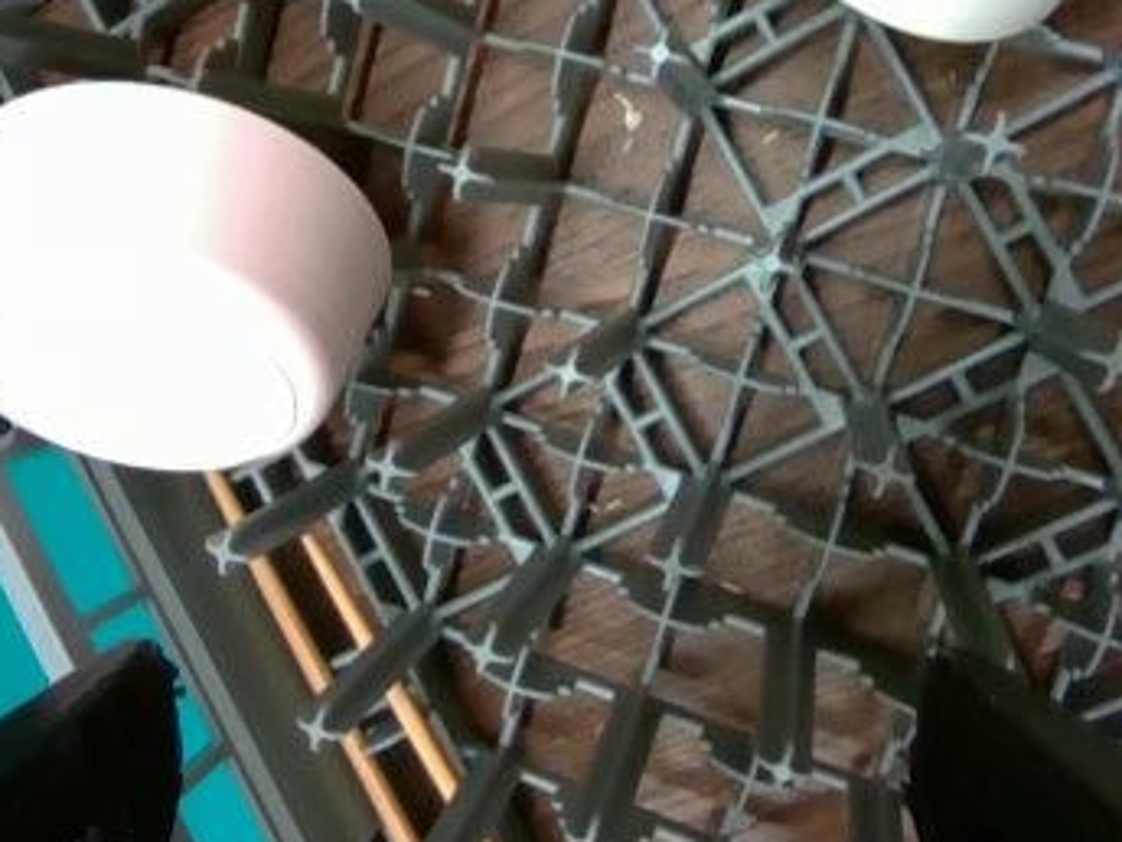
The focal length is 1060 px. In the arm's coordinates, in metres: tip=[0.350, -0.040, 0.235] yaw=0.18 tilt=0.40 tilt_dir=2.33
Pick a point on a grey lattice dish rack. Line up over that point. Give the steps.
Grey lattice dish rack: pixel (817, 350)
Spot straight below the gripper: (720, 356)
Gap right in the image ≈ 0.028 m
Gap up in the image ≈ 0.003 m
Image right, in the arm's axes = (cos(yaw), sin(yaw)) = (cos(0.18), sin(0.18)) = (0.984, 0.179)
Image up, in the arm's axes = (-sin(yaw), cos(yaw)) = (-0.179, 0.984)
Move = gap right × image right + gap up × image up = 0.028 × (0.984, 0.179) + 0.003 × (-0.179, 0.984) = (0.027, 0.008) m
New position = tip + move = (0.350, -0.040) + (0.027, 0.008) = (0.377, -0.032) m
Distance to move = √(0.027² + 0.008²) = 0.028 m
Lined up to begin with (within 0.02 m)? 0.028 ≥ 0.02, so no
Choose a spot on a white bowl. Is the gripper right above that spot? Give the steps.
White bowl: pixel (161, 265)
Spot straight below the gripper: (720, 356)
Gap right in the image ≈ -0.117 m
Gap up in the image ≈ 0.032 m
Image right, in the arm's axes = (cos(yaw), sin(yaw)) = (cos(0.18), sin(0.18)) = (0.984, 0.179)
Image up, in the arm's axes = (-sin(yaw), cos(yaw)) = (-0.179, 0.984)
Move = gap right × image right + gap up × image up = -0.117 × (0.984, 0.179) + 0.032 × (-0.179, 0.984) = (-0.121, 0.011) m
New position = tip + move = (0.350, -0.040) + (-0.121, 0.011) = (0.229, -0.029) m
Distance to move = √((-0.121)² + 0.011²) = 0.121 m
Lined up (within 0.02 m)? 0.121 ≥ 0.02, so no
